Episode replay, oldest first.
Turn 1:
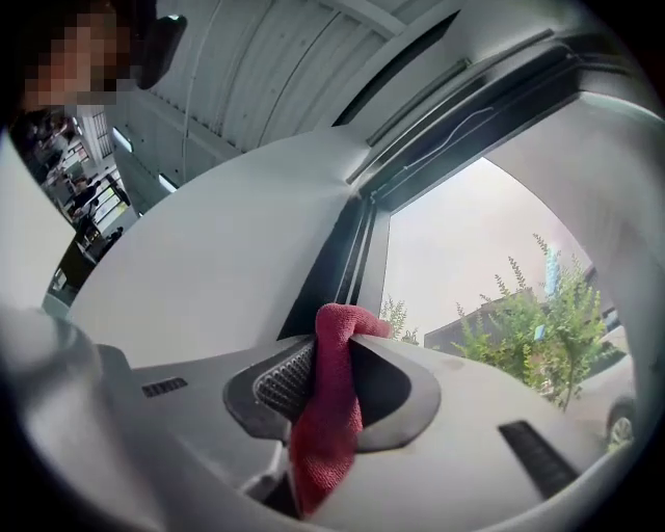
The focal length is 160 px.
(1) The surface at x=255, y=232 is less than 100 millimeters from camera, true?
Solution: no
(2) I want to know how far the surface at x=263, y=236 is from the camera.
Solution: 224 millimeters.
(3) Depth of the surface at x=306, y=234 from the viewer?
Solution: Maybe 280 millimeters.
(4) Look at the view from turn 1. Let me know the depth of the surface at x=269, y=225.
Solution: Estimated at 237 millimeters.
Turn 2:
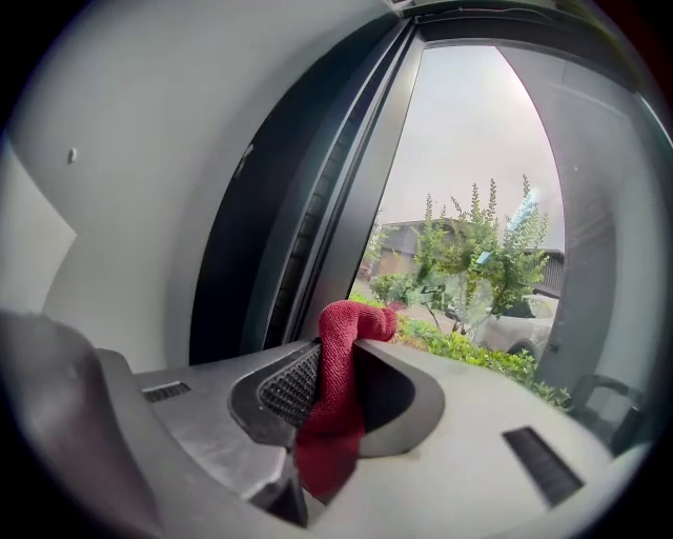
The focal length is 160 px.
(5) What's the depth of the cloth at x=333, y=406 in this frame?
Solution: 74 millimeters, roughly.
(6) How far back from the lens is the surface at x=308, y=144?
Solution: Somewhere near 101 millimeters.
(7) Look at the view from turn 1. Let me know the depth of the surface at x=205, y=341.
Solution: 130 millimeters.
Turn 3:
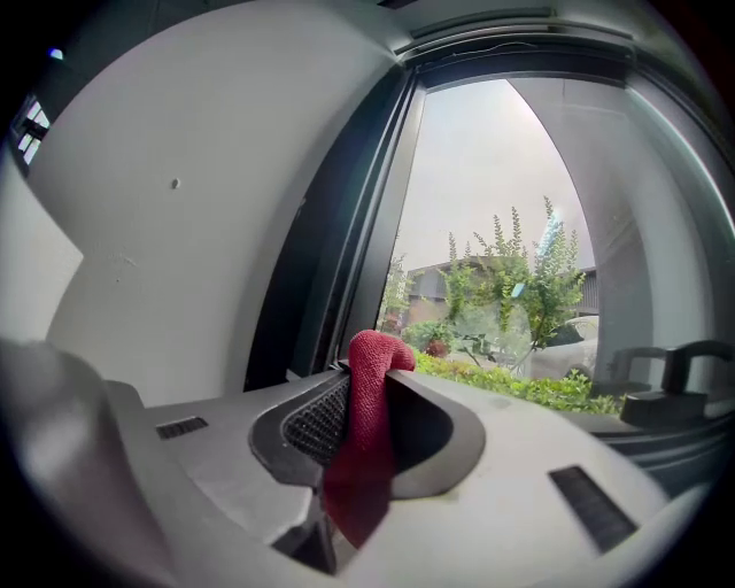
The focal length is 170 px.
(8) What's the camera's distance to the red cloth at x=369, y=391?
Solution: Close to 89 millimeters.
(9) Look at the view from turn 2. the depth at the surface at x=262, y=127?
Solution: Its depth is about 91 millimeters.
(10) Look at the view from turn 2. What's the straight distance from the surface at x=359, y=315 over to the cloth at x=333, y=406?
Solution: About 60 millimeters, straight-line.
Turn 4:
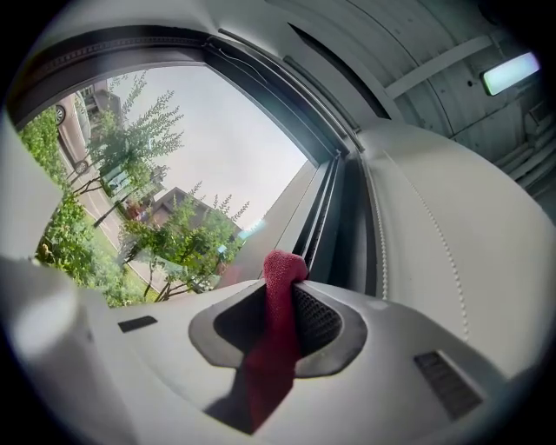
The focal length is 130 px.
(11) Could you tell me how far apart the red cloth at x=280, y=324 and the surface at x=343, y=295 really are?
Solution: Straight line: 53 millimeters.
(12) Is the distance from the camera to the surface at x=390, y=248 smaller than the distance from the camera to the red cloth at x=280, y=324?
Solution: no
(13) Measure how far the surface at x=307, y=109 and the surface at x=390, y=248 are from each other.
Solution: Straight line: 419 millimeters.
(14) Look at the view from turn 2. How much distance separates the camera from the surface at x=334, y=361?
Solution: Maybe 86 millimeters.
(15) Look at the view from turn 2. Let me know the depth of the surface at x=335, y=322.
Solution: Approximately 99 millimeters.
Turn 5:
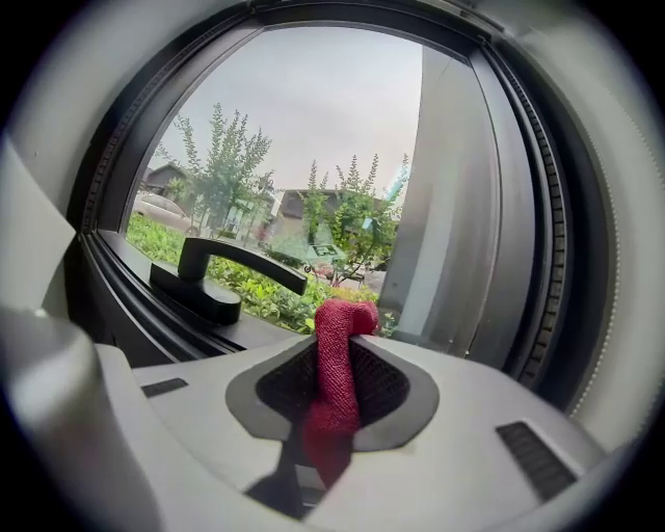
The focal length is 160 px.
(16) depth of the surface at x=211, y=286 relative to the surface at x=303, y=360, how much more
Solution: My estimate is 44 millimeters.
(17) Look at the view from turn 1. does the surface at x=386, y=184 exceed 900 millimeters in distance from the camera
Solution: no
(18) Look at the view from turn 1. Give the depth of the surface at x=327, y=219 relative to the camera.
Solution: 332 millimeters or so.
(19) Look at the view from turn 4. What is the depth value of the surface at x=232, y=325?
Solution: Somewhere near 59 millimeters.
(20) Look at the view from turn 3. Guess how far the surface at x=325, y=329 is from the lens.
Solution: Somewhere near 149 millimeters.
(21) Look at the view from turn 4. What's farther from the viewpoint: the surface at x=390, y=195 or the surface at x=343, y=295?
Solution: The surface at x=390, y=195 lies farther out.
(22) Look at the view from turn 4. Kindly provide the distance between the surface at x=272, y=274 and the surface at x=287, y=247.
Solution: Around 76 millimeters, point to point.
